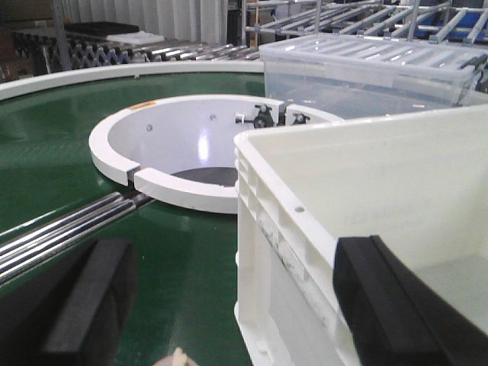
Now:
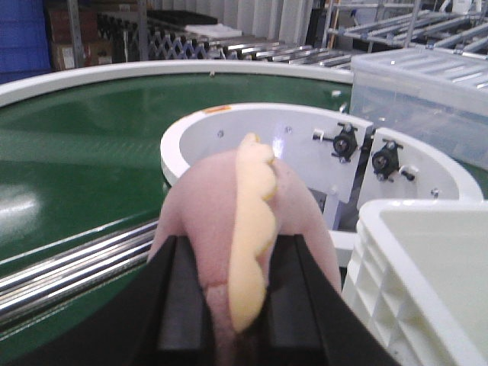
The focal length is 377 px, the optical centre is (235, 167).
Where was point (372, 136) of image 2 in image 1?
[285, 114]
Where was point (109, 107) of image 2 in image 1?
[34, 116]
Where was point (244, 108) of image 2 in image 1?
[168, 102]
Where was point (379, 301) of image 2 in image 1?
[250, 194]
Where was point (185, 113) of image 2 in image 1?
[111, 113]
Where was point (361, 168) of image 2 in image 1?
hidden
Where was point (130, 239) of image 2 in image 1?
[67, 222]
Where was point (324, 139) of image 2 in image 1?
[245, 121]
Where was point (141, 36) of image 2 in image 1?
[61, 50]
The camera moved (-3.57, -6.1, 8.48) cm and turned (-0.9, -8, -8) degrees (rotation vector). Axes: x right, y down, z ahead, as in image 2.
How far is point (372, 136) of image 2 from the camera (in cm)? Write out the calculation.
Match in image 1: (285, 114)
Lens distortion: small
Without the rotation = (285, 114) rotated by (0.9, 8, 8) degrees = (348, 118)
Shift in x = 348 - 372 = -24 px
Pixels from centre = 348 - 235 = 113 px
Depth = (focal length · move right - pixels from centre · move ahead) / shift = (377 · (-3.57) - 113 · 8.48) / (-24) = (-1345.89 - 958.24) / (-24) = -2304.13 / (-24) = 96.0 cm
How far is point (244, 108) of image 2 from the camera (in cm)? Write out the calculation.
Match in image 1: (168, 102)
Lens distortion: small
Without the rotation = (168, 102) rotated by (0.9, 8, 8) degrees = (231, 92)
Shift in y = 92 - 108 = -16 px
Pixels from centre = 92 - 167 = -75 px
Depth = (focal length · move down - pixels from centre · move ahead) / shift = (377 · (-6.1) - (-75) · 8.48) / (-16) = (-2299.7 - (-636)) / (-16) = -1663.7 / (-16) = 104.0 cm
